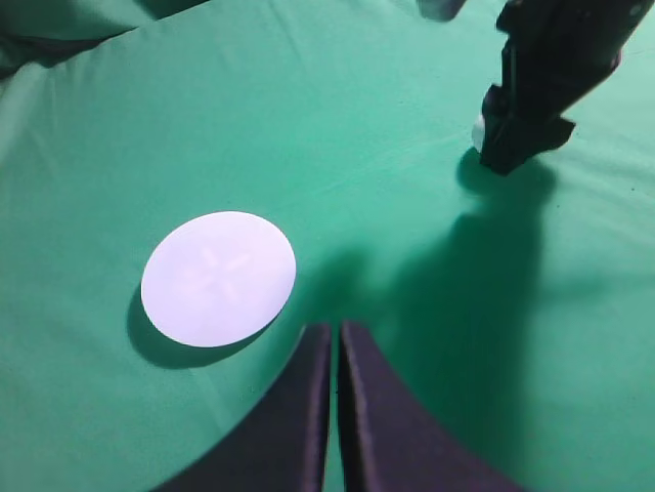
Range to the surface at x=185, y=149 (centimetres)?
48.7 centimeters
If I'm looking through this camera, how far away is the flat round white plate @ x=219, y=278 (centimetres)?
38.5 centimeters
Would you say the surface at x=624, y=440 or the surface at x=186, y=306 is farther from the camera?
the surface at x=186, y=306
